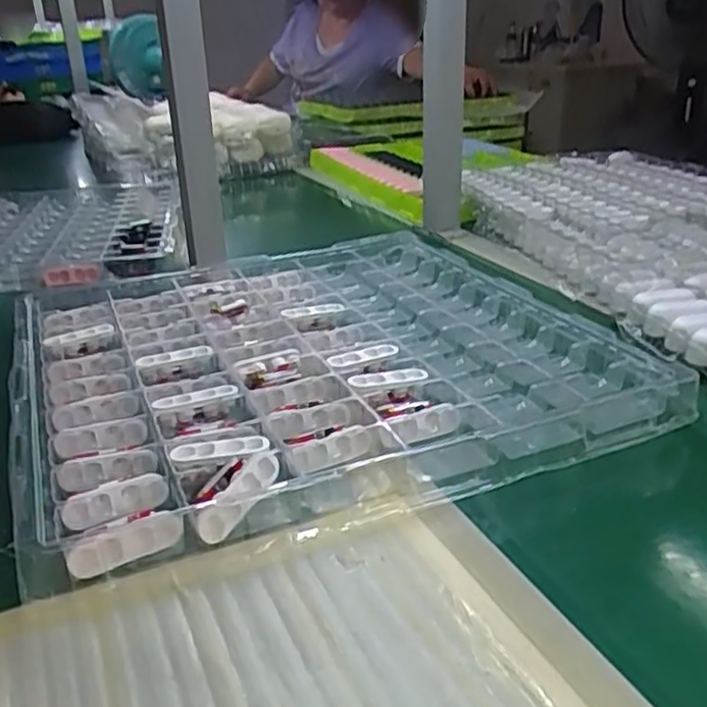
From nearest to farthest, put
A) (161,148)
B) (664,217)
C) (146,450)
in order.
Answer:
1. (146,450)
2. (664,217)
3. (161,148)

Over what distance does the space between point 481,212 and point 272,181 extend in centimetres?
66.9

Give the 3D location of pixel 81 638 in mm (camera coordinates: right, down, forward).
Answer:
(-135, 142, 357)

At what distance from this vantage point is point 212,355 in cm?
60.5

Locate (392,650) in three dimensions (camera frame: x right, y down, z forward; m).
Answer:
(0.018, 0.141, 0.343)

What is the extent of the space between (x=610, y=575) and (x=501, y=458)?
0.187 m

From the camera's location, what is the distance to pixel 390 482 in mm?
470

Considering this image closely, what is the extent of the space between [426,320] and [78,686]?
1.525 feet

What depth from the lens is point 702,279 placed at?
741 millimetres

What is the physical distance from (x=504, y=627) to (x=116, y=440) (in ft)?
0.984

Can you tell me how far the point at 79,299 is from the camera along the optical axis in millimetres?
746

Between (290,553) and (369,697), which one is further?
(290,553)

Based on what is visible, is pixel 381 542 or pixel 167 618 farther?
pixel 381 542

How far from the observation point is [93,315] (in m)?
0.709

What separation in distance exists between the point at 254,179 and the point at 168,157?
7.48 inches

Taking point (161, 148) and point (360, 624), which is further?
point (161, 148)

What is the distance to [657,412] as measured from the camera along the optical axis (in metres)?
0.522

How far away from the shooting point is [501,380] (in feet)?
1.930

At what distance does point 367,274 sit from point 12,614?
1.756 feet

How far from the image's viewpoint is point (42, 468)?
0.450 metres

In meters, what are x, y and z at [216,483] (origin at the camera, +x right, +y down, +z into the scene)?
(-0.083, 0.078, 0.437)

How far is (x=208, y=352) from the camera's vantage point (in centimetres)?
60.8

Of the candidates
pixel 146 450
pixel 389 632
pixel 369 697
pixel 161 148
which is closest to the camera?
pixel 369 697
